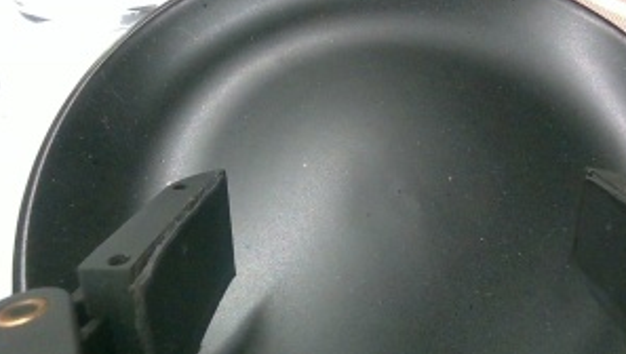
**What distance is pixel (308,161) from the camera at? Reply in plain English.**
Roughly 15.4 cm.

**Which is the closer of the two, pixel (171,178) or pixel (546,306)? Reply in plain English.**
Closer: pixel (546,306)

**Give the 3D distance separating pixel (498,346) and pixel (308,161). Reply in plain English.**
Best guess: 8.0 cm.

